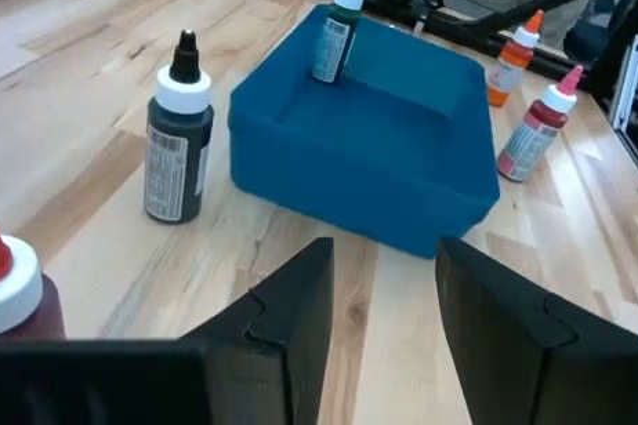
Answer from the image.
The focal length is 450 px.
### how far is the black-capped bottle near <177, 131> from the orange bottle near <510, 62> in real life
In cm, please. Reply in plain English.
Approximately 43.5 cm.

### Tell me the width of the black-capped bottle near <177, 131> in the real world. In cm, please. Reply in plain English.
Best guess: 3.4 cm.

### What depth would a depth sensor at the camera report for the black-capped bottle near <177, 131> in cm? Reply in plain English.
Around 23.8 cm.

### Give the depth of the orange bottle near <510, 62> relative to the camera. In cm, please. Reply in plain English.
About 54.2 cm from the camera.

